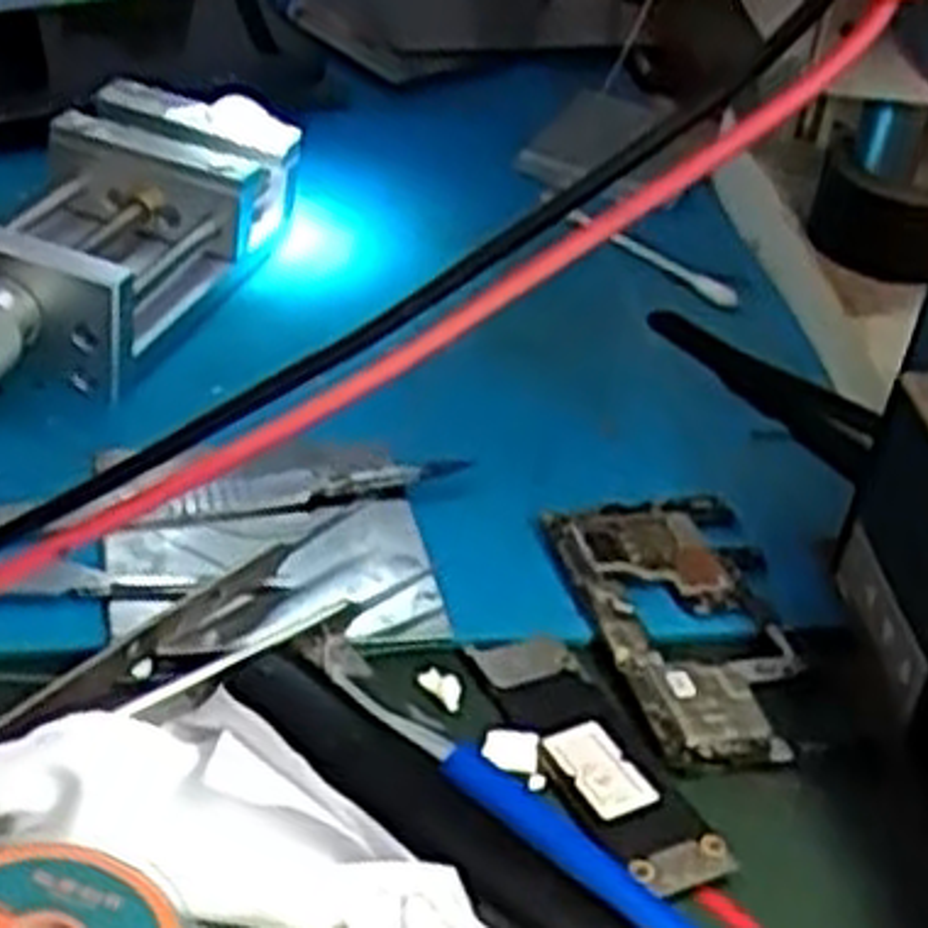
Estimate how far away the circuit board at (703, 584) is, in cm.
33.2
